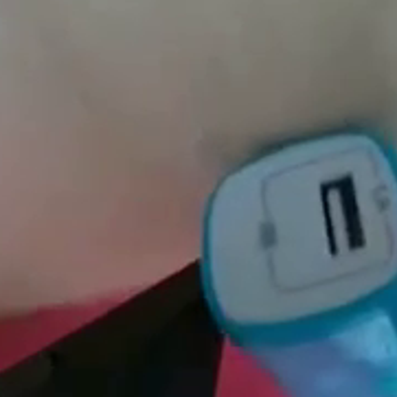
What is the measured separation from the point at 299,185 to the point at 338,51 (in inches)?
0.72

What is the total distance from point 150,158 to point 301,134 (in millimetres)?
24

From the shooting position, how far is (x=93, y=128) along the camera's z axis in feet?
0.35

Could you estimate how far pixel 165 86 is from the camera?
0.10m

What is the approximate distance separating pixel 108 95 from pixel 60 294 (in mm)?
61

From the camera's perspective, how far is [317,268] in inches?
3.37

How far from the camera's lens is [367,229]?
85mm

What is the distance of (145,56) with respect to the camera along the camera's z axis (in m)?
0.10

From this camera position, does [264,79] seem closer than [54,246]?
Yes

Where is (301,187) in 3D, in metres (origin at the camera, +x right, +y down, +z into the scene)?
(0.013, -0.001, 0.092)

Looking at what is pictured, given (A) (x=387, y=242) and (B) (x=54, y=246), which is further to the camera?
(B) (x=54, y=246)

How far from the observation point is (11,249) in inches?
5.44

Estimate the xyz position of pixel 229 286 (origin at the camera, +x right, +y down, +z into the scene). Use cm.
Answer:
(0.4, 1.1, 9.0)

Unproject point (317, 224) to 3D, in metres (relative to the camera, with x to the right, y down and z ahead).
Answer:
(0.015, 0.003, 0.088)

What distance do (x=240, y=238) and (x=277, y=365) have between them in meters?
0.02

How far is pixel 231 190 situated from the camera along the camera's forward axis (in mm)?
96

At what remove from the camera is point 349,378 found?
90 mm

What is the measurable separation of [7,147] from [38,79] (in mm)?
17

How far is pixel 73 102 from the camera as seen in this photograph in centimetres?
10.4
